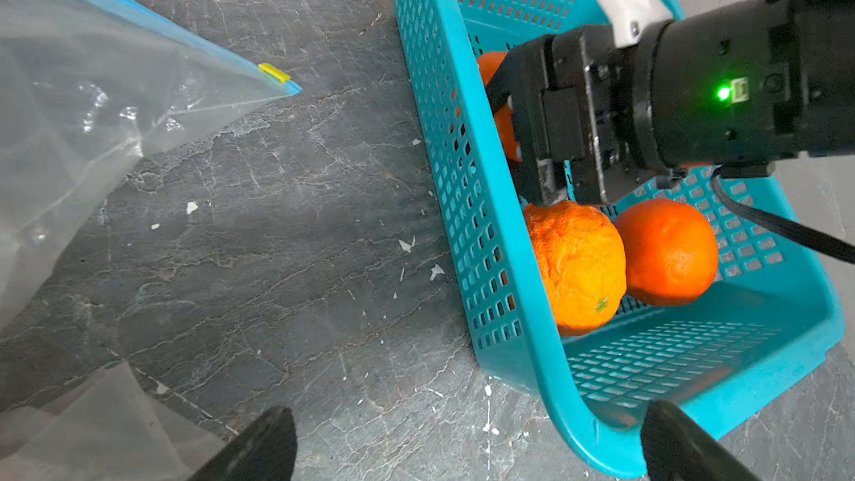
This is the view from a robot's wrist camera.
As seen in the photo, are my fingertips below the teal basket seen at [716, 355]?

yes

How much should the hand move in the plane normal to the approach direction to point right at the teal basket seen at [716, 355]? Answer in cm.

13.2 cm to the right, 6.8 cm down

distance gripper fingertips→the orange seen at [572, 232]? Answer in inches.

5.2 in

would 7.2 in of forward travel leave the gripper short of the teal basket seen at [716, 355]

no

